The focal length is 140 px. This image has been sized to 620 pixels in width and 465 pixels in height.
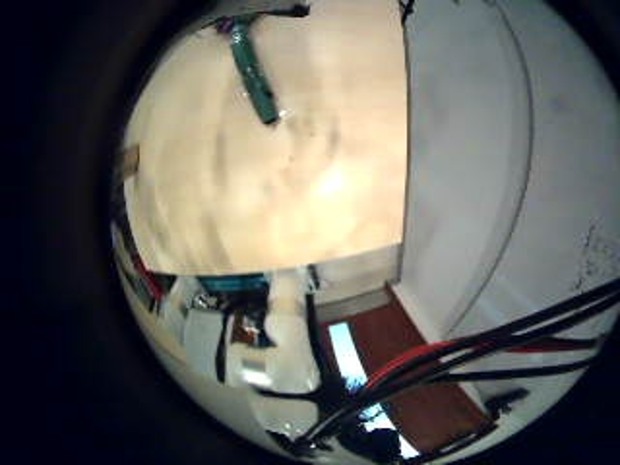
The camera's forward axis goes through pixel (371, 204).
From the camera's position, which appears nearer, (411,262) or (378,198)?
(378,198)

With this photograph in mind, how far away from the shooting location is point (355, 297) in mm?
1428

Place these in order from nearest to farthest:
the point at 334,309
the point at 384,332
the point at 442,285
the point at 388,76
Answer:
the point at 388,76
the point at 442,285
the point at 384,332
the point at 334,309

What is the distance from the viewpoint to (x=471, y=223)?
2.044ft

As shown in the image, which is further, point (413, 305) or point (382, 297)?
point (382, 297)

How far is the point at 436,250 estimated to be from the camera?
34.82 inches

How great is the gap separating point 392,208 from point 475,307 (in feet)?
2.787

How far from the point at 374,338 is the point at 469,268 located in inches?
45.60

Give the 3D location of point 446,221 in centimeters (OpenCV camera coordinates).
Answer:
(42.9, 9.9, 78.2)

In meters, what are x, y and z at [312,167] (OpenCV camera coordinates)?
(-0.119, -0.075, 0.274)

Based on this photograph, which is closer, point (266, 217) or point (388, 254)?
point (266, 217)

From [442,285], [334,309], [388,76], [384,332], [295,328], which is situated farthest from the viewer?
[334,309]

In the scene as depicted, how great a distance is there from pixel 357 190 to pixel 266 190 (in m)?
0.195

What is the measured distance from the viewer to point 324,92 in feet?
0.747

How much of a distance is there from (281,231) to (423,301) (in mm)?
1280

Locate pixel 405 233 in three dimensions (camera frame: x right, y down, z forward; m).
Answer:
(0.285, 0.245, 1.209)

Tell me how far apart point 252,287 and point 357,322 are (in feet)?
4.584

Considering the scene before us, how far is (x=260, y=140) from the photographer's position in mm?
217

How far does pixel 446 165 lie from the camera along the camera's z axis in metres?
0.714

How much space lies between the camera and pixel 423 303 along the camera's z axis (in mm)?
1084

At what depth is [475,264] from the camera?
0.618 metres

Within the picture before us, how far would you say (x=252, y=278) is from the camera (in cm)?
34.2

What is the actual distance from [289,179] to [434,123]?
0.794 metres
